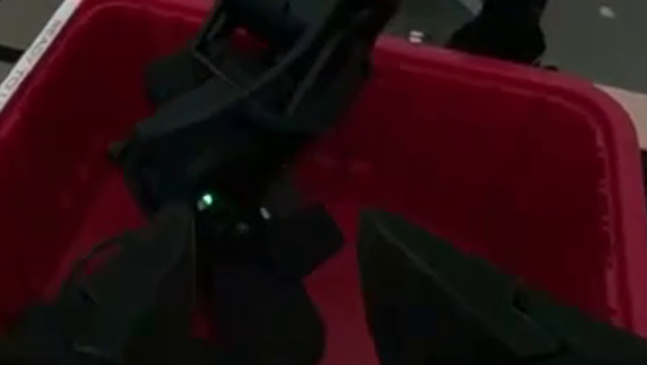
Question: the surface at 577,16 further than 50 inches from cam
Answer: Yes.

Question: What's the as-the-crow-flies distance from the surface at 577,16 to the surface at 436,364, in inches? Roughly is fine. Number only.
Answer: 102

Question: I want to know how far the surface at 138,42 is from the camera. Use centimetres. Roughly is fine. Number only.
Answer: 53

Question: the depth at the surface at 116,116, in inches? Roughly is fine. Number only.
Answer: 23

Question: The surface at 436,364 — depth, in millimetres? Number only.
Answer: 82

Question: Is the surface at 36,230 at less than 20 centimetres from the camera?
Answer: No.

